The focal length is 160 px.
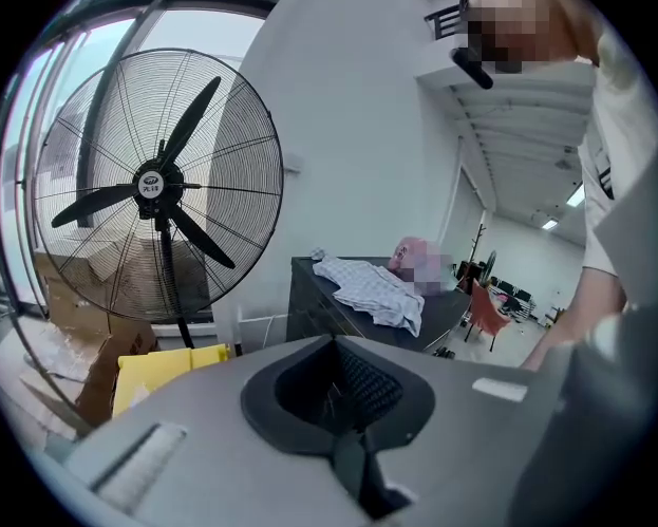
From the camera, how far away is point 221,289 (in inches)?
18.88

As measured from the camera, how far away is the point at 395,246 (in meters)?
1.31

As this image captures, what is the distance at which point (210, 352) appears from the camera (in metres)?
0.43

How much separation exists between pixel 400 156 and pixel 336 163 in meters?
0.57

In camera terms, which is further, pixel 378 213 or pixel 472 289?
pixel 472 289

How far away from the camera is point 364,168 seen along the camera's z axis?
2.849ft

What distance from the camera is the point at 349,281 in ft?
1.41

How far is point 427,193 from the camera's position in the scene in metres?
1.30

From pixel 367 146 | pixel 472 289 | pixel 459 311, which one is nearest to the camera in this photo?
pixel 459 311

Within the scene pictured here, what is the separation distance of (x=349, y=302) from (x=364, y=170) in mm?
857

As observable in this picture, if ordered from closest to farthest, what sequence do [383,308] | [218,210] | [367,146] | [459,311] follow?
1. [383,308]
2. [459,311]
3. [218,210]
4. [367,146]

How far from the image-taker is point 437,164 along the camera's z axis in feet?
4.07

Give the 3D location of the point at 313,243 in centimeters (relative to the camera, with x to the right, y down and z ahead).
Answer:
(-9.1, -11.5, 90.0)

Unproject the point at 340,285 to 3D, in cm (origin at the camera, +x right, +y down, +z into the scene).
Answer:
(3.1, 6.0, 42.3)

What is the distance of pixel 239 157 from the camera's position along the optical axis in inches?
16.28

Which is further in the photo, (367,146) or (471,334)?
(471,334)

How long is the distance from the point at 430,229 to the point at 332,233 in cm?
128.8

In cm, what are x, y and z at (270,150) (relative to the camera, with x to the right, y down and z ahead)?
(-18.8, -36.4, 43.0)

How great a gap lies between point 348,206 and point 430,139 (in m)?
1.12

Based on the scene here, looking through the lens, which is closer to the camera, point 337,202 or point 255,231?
point 255,231

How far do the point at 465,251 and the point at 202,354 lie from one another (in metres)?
4.88

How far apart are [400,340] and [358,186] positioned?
2.887 ft

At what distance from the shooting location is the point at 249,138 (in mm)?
390
